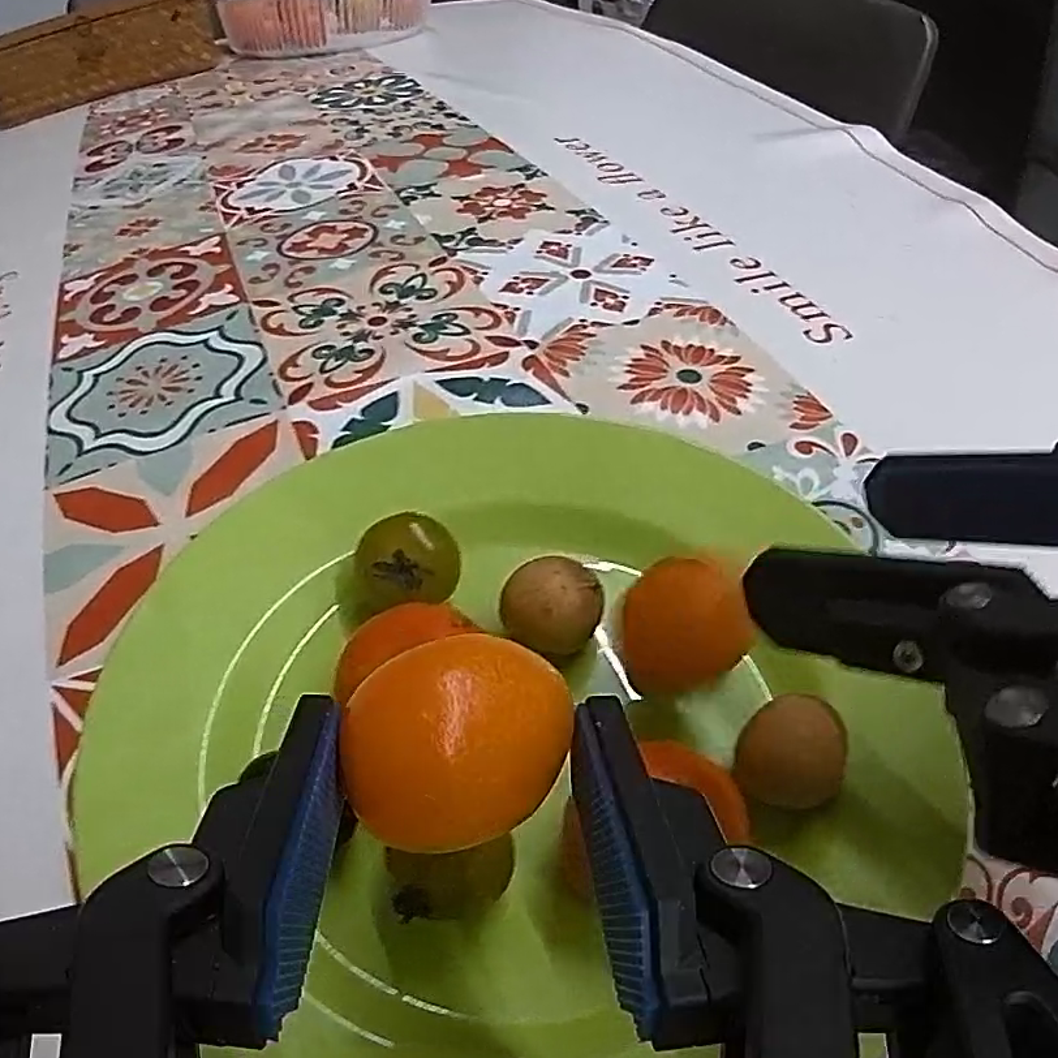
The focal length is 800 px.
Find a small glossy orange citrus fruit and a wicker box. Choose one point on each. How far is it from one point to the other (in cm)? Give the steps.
Small glossy orange citrus fruit: pixel (455, 736), depth ≈ 10.5 cm
Wicker box: pixel (143, 37), depth ≈ 68.9 cm
Offset across the image ≈ 62.7 cm
Depth offset = 68.9 − 10.5 = 58.4 cm
Distance = √(offset across the image² + depth offset²) = √(62.7² + 58.4²) = 85.7 cm
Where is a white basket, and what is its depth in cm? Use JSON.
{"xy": [369, 1], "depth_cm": 71.3}
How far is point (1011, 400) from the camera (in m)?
0.29
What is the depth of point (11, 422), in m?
0.31
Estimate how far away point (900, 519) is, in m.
0.15
